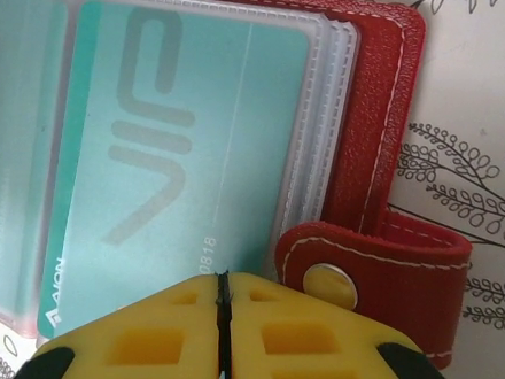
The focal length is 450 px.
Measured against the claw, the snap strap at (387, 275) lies right.
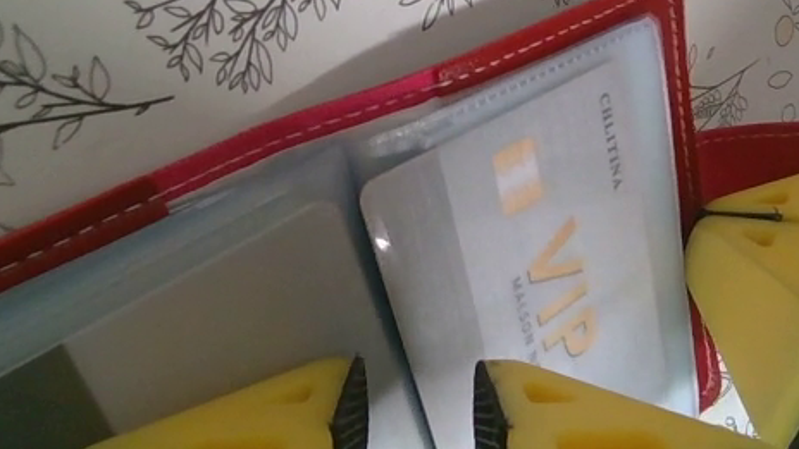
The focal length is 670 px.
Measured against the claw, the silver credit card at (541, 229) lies right.
